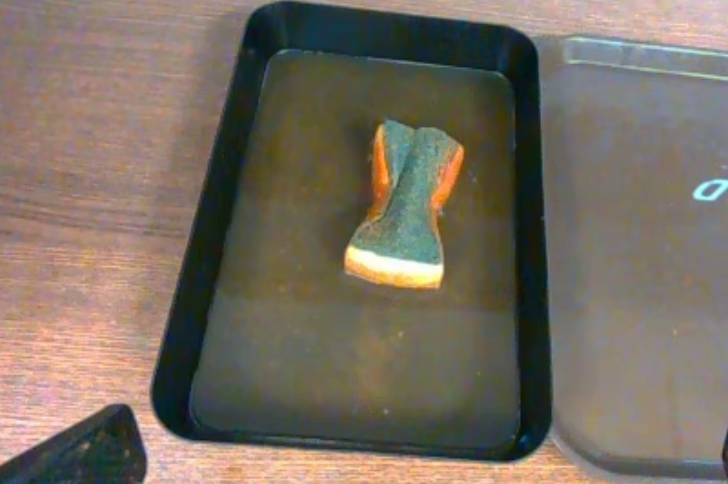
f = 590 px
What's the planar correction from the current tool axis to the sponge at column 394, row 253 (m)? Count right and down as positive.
(-0.024, 0.081)
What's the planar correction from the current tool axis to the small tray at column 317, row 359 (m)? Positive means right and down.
(-0.065, 0.133)
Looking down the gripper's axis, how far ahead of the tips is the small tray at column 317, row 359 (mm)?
184
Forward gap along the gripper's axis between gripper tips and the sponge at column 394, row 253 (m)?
0.209
